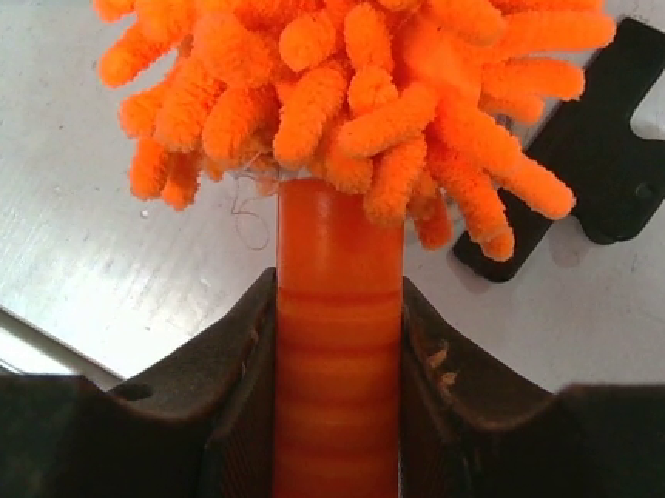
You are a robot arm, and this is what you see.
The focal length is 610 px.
I want the one farther from the camera, the spot at (17, 326) or the spot at (406, 441). the spot at (17, 326)
How far back from the lens is the spot at (204, 250)? 0.21 meters
The spot at (466, 130) or the spot at (545, 286), farther from camera? the spot at (545, 286)
distance camera the spot at (233, 481) 0.07 meters
